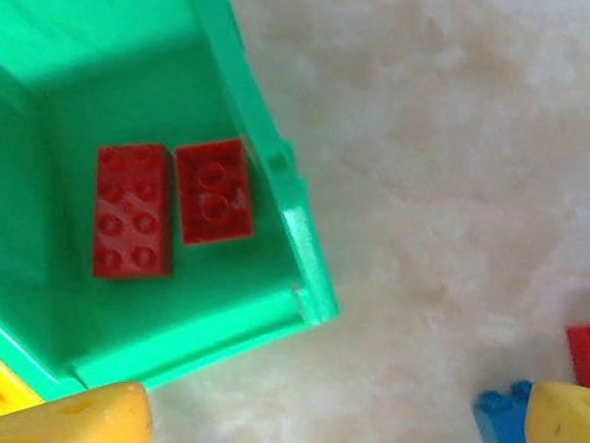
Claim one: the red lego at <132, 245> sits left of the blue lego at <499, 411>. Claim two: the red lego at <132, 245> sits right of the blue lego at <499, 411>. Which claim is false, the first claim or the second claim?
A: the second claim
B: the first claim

A

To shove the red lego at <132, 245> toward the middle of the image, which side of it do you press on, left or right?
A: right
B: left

B

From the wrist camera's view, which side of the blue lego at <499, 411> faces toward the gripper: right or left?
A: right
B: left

B

